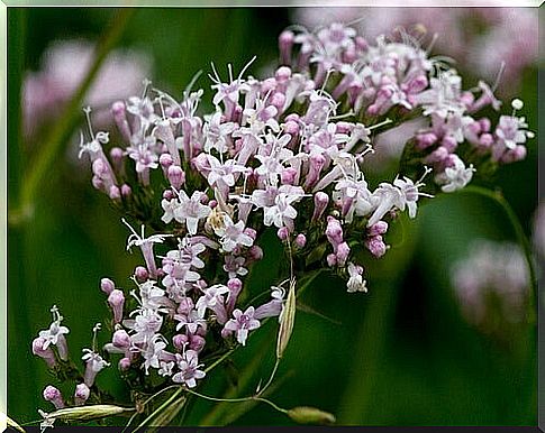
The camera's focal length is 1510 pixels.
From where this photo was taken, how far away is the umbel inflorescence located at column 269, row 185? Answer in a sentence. That's 187 mm.
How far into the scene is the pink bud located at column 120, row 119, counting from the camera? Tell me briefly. Somewhere near 213 mm.
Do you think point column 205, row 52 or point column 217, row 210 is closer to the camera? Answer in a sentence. Pretty sure it's point column 217, row 210.
